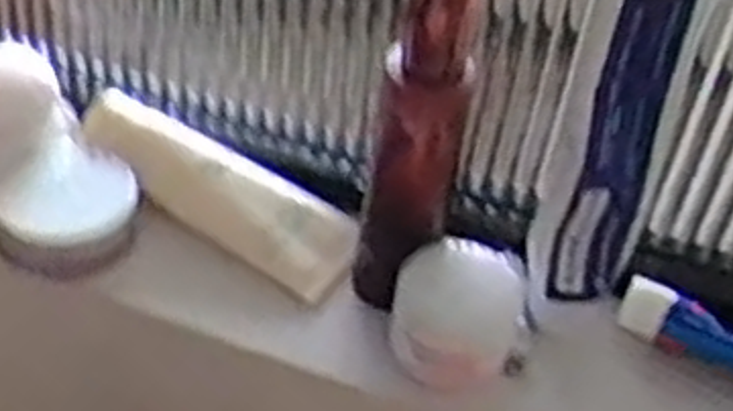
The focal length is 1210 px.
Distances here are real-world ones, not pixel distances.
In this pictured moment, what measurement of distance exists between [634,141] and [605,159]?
0.014 metres

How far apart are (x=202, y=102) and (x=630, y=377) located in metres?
0.270

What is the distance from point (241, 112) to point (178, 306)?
129 mm

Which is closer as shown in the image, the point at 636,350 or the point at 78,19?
the point at 636,350

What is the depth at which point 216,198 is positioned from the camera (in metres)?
0.618

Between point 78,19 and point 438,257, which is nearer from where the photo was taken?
point 438,257

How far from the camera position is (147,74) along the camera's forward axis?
67.0 cm

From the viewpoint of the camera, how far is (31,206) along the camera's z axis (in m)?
0.614

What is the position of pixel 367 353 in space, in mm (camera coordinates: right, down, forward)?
(0, 70, 577)

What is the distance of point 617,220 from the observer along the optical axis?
55.7 cm

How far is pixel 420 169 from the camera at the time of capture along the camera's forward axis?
0.558 metres

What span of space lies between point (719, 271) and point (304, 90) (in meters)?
0.230

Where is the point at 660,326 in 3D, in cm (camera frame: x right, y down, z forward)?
(13.8, 5.8, 58.5)

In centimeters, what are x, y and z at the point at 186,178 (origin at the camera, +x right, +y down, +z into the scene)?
(-9.3, -1.4, 62.1)

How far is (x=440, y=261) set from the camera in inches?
22.59

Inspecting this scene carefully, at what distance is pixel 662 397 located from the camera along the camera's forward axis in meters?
0.573

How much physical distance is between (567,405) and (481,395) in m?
0.042

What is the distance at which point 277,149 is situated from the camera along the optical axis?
65.2 centimetres

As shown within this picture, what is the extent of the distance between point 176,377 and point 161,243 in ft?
0.225

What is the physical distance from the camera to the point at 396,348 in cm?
56.4
